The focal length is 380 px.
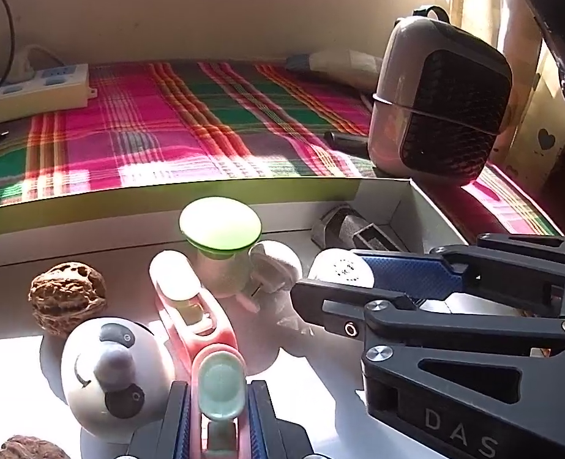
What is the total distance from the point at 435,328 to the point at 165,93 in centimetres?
34.3

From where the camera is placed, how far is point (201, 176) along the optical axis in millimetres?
236

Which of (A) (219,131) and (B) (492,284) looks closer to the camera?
(B) (492,284)

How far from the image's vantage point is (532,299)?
0.118 metres

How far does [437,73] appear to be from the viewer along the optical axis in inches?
9.41

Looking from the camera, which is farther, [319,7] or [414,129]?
[319,7]

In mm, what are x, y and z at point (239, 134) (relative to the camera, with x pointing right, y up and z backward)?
(-32, 76, -294)

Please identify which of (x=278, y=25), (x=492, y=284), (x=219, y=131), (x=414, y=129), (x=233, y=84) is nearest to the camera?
(x=492, y=284)

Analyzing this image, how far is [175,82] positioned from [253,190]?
0.268 metres

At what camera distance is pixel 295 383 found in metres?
0.138

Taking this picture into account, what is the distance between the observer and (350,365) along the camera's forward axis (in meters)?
0.150

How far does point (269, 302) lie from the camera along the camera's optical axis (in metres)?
0.162

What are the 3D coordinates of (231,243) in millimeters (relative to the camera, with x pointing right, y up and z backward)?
(-20, -5, -146)

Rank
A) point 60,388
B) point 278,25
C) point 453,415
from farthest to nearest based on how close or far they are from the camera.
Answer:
point 278,25
point 60,388
point 453,415

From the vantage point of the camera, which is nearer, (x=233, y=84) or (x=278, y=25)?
(x=233, y=84)

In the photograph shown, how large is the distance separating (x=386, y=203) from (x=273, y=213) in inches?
2.92

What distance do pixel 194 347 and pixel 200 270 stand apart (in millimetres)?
42

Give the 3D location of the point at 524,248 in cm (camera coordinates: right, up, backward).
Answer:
(10.2, -0.3, -13.4)

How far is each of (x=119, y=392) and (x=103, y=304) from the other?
0.042m

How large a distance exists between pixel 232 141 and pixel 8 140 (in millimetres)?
181

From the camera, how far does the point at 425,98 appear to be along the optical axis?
249 mm

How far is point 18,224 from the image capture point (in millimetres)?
136

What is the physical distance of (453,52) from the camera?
0.231m
